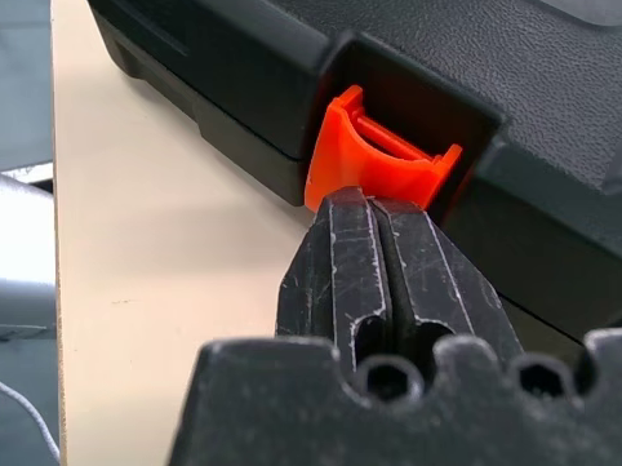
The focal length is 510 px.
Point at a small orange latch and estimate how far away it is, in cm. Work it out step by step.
Position in the image: (378, 159)
Opposite edges: (317, 137), (430, 204)
Size in the image = √((430 - 317)² + (204 - 137)²) = 131 px
Actual size ≈ 2.9 cm
Distance = focal length × actual size / size in the image = 510 × 2.9 / 131 = 11.3 cm
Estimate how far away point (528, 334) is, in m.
0.112
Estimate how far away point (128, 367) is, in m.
0.125
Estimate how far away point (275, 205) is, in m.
0.158
